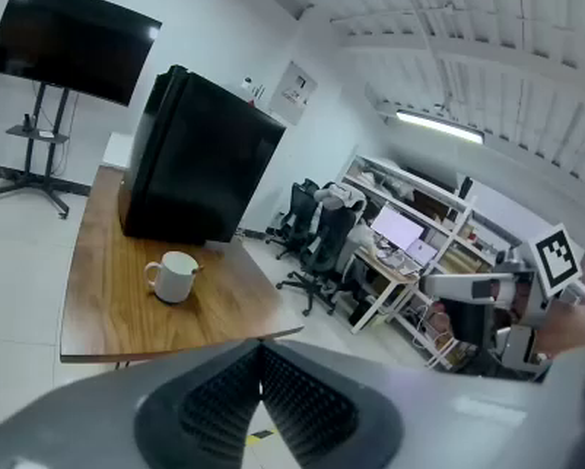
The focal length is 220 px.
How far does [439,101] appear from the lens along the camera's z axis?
2.593 meters

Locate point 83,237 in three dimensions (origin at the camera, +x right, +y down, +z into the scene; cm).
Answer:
(-53.2, 0.8, 41.6)

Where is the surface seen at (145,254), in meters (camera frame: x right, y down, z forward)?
(-0.399, 0.057, 0.516)

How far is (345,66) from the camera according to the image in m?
2.544

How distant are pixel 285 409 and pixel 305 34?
2.992 meters

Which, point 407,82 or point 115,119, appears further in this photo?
point 407,82

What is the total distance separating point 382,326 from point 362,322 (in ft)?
2.545

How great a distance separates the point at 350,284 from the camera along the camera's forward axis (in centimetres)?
193.2

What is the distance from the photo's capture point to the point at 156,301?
1.369 ft

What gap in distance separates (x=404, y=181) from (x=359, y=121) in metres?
1.260

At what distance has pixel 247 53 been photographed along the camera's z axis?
1.788 metres

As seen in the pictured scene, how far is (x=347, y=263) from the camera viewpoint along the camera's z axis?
194.4cm

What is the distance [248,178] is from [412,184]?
142.36 inches

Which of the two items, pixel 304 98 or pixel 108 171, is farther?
pixel 304 98

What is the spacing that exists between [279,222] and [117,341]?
2942 mm

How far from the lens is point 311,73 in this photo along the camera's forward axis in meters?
2.291

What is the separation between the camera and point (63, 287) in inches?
32.42

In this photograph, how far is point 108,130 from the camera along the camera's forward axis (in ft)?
4.612

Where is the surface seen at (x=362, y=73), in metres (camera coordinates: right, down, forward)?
(1.103, -2.329, 2.834)

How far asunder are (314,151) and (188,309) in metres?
2.888

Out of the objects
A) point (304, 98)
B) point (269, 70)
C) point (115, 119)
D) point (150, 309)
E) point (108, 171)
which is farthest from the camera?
point (304, 98)

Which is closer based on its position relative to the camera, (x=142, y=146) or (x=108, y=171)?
(x=142, y=146)

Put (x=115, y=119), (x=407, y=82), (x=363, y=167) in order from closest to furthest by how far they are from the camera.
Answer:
(x=115, y=119)
(x=407, y=82)
(x=363, y=167)
